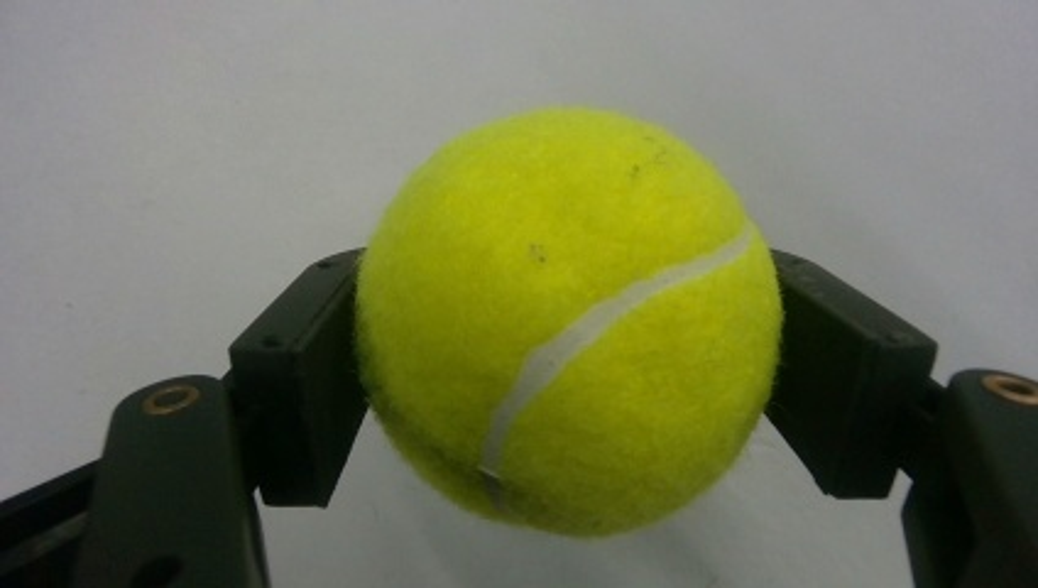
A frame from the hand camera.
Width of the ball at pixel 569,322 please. Best guess: 0.061 meters.
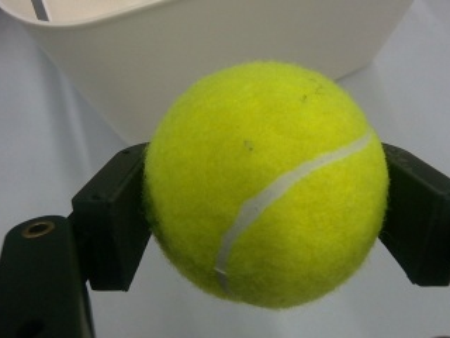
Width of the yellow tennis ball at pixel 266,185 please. Best guess: 0.063 meters.
